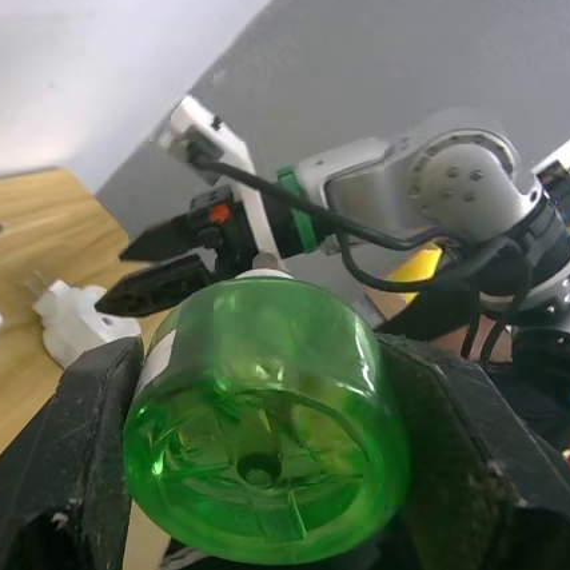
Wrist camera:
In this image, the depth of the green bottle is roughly 7.5 centimetres.
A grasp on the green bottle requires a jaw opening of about 3.9 centimetres.
